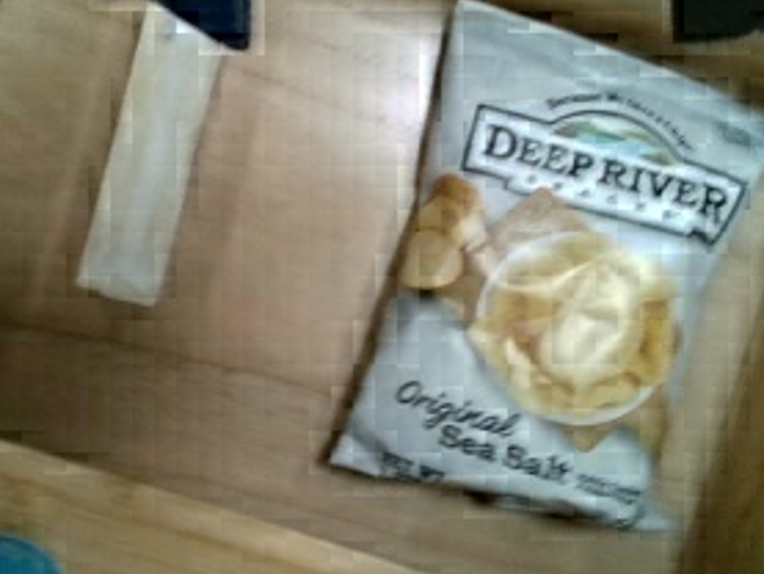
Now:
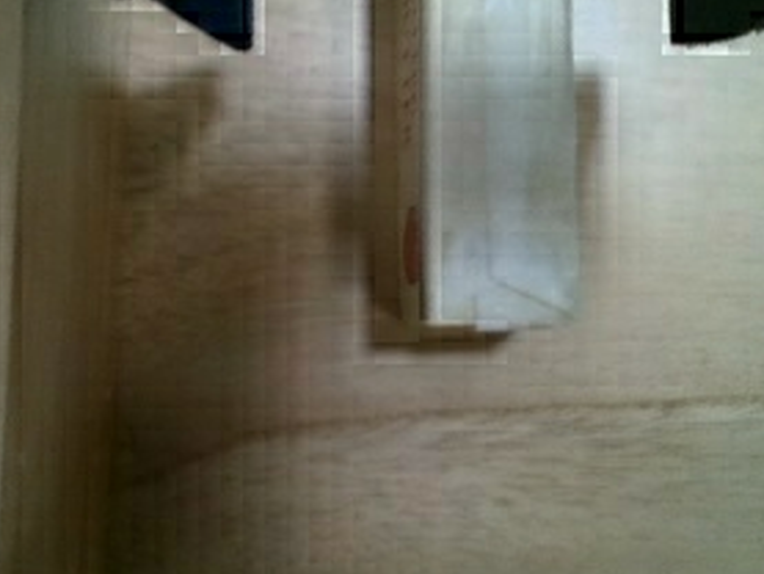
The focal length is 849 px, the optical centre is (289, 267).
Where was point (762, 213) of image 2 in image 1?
[314, 277]
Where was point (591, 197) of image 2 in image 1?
[220, 241]
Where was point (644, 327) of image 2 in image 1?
[228, 322]
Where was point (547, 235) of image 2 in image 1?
[150, 255]
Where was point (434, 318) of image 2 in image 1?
[81, 282]
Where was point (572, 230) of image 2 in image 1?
[164, 256]
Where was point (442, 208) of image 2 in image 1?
[100, 225]
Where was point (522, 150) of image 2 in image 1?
[150, 207]
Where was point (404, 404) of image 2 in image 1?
[80, 328]
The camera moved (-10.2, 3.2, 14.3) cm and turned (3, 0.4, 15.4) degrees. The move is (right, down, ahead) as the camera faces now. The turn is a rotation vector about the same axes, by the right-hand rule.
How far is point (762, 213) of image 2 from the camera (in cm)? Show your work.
In image 1: (314, 277)
Lens distortion: small
Without the rotation = (314, 277) rotated by (-3, -0.4, -15.4) degrees = (316, 315)
Shift in x = 316 - 762 = -446 px
Pixels from centre = 316 - 289 = 27 px
Depth = (focal length × move right - pixels from centre × move ahead) / shift = (849 × (-10.2) - 27 × 14.3) / (-446) = (-8659.8 - 386.1) / (-446) = -9045.9 / (-446) = 20.3 cm
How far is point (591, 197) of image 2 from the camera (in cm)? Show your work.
In image 1: (220, 241)
Lens distortion: small
Without the rotation = (220, 241) rotated by (-3, -0.4, -15.4) degrees = (216, 305)
Shift in x = 216 - 591 = -375 px
Pixels from centre = 216 - 289 = -73 px
Depth = (focal length × move right - pixels from centre × move ahead) / shift = (849 × (-10.2) - (-73) × 14.3) / (-375) = (-8659.8 - (-1043.9)) / (-375) = -7615.9 / (-375) = 20.3 cm
